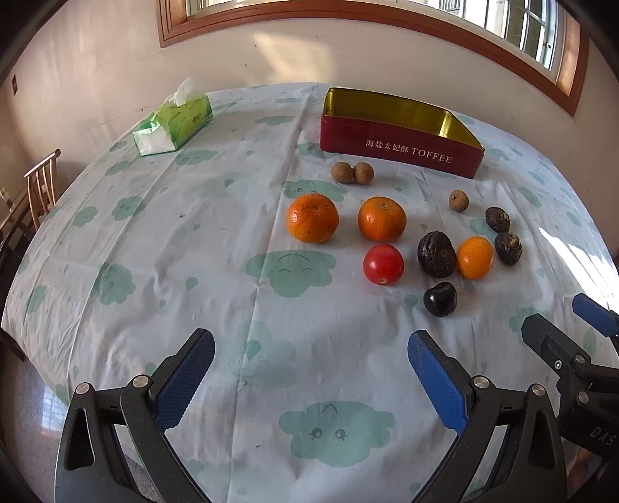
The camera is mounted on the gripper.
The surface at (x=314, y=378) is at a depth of 138 millimeters.
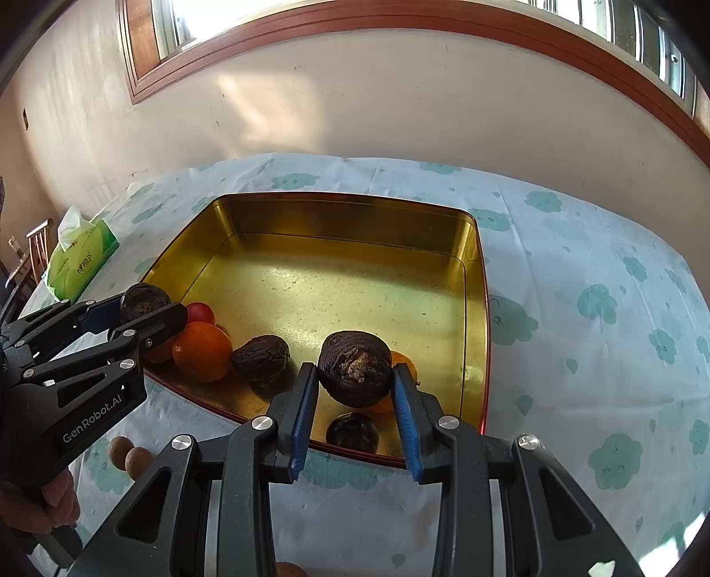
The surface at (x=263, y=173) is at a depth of 354 millimeters.
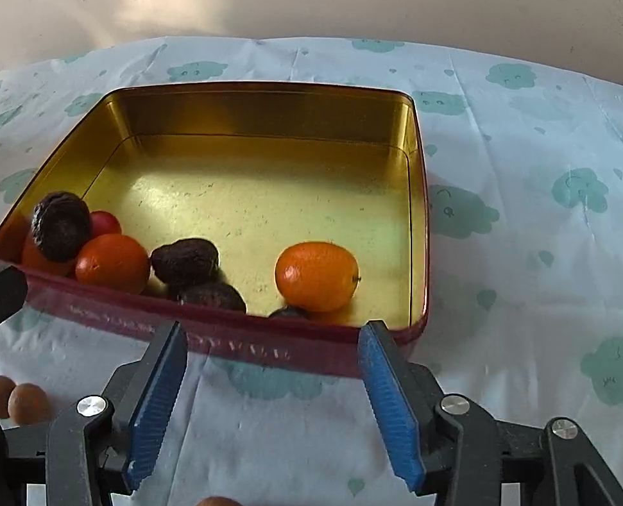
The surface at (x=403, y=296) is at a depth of 210 millimeters.
